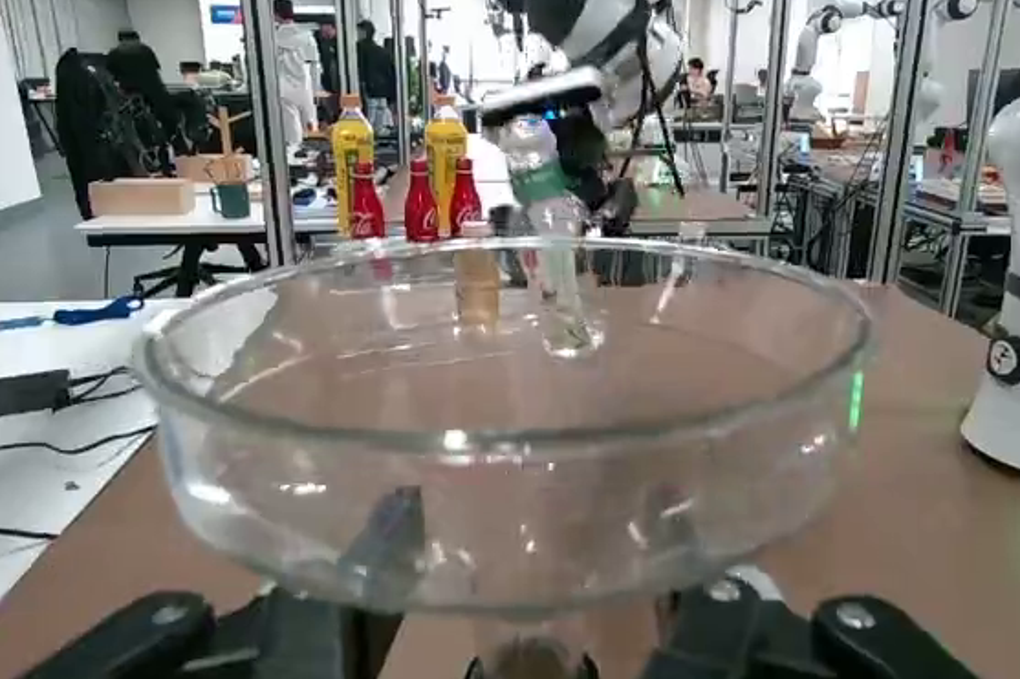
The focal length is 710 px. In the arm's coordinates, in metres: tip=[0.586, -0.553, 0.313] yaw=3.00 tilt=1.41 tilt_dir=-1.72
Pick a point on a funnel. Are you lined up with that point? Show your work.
Funnel: at (508, 409)
Going straight down, the gripper lands: below the picture
Offset right in the picture ≈ -0.008 m
Offset up in the picture ≈ 0.029 m
Picture right, in the arm's axes = (cos(yaw), sin(yaw)) = (cos(3.00), sin(3.00)) = (-0.990, 0.141)
Picture up, in the arm's axes = (-sin(yaw), cos(yaw)) = (-0.141, -0.990)
Move = offset right × picture right + offset up × picture up = -0.008 × (-0.990, 0.141) + 0.029 × (-0.141, -0.990) = (0.004, -0.030) m
Goal = tip + move = (0.586, -0.553) + (0.004, -0.030) = (0.590, -0.583) m
Length of the move = √(0.004² + (-0.030)²) = 0.030 m
Lined up (within 0.02 m)? 0.030 ≥ 0.02, so no
